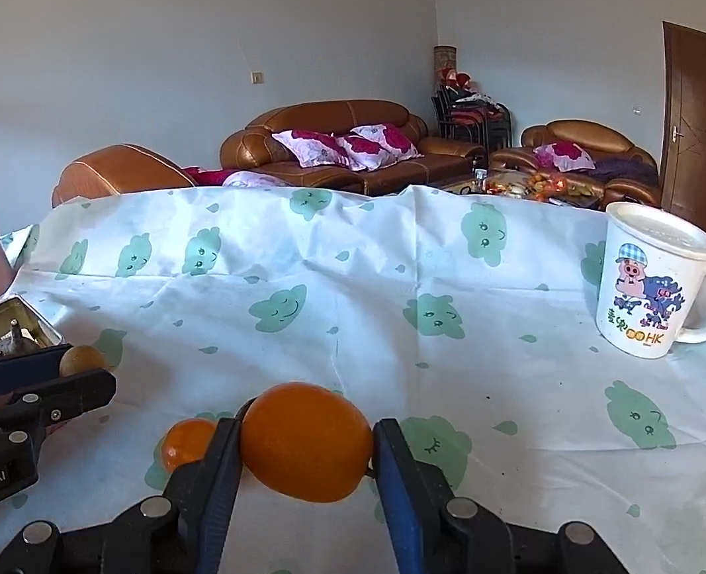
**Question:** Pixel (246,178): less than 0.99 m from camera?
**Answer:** No.

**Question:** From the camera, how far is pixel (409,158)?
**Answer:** About 3.0 m.

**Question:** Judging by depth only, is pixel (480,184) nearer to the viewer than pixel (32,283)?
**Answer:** No.

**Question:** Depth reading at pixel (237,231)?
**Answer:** About 0.4 m.

